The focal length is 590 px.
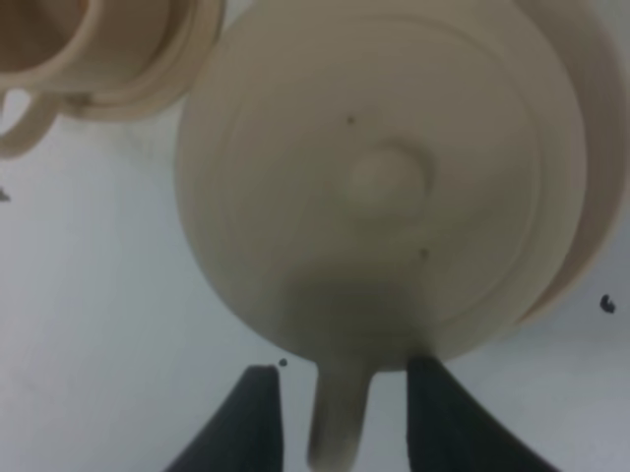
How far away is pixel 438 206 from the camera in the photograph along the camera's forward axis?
118 mm

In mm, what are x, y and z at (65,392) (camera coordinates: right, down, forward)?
(-81, 50, 197)

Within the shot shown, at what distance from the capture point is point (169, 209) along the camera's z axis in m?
0.179

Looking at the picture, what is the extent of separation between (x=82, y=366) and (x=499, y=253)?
141 mm

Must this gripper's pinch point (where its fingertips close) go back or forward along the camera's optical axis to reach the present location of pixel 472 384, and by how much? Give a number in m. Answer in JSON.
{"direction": "forward", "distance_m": 0.054}

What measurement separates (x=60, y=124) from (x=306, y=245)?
4.04 inches

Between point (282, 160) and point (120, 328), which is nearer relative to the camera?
point (282, 160)

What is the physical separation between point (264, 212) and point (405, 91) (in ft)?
0.121

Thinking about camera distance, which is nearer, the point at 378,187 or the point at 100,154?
the point at 378,187

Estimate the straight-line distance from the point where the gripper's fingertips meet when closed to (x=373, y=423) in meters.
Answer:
0.069

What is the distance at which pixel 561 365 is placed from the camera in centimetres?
16.9

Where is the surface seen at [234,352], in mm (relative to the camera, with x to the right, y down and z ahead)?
(-24, 35, 184)

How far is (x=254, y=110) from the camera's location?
0.118 metres

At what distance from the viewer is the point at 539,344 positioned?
0.168m

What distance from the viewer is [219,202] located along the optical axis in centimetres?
12.2

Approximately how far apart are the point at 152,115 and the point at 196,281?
0.167 feet

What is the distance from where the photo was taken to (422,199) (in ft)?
0.388

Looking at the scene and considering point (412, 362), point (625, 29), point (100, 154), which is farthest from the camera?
point (100, 154)

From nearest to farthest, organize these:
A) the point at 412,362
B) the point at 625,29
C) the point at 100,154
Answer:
the point at 412,362 < the point at 625,29 < the point at 100,154

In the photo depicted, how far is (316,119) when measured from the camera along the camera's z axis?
0.118m

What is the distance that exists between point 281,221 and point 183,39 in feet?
0.236

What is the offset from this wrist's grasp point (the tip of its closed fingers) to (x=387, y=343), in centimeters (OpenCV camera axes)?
(1.0, -0.9, 0.1)

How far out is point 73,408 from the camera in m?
0.197

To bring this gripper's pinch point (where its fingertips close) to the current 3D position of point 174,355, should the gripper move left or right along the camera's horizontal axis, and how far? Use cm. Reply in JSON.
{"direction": "left", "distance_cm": 4.8}

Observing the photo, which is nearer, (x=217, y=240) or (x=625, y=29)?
(x=217, y=240)

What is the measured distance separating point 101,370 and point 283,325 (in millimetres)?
96

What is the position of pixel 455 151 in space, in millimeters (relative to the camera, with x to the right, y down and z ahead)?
(28, -17, 116)
